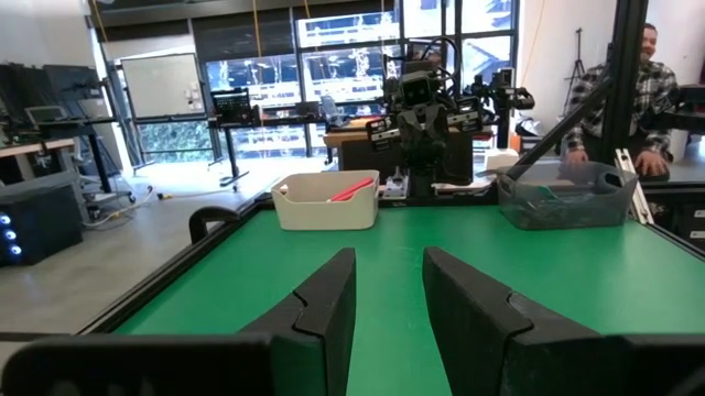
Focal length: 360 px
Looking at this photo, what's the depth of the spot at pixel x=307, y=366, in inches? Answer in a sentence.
The estimated depth of the spot at pixel x=307, y=366 from the camera is 1.9 inches.
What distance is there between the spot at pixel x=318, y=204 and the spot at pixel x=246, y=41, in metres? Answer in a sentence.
The real-world distance between the spot at pixel x=318, y=204 and the spot at pixel x=246, y=41 is approximately 4.495 metres.
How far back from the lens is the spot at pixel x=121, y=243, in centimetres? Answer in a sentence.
The camera is separated from the spot at pixel x=121, y=243 by 293.5 centimetres.
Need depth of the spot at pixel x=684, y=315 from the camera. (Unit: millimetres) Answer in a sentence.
The spot at pixel x=684, y=315 lies at roughly 362 millimetres from the camera.
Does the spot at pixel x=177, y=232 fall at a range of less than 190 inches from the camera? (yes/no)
Yes.
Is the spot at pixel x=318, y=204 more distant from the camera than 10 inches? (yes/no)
Yes.
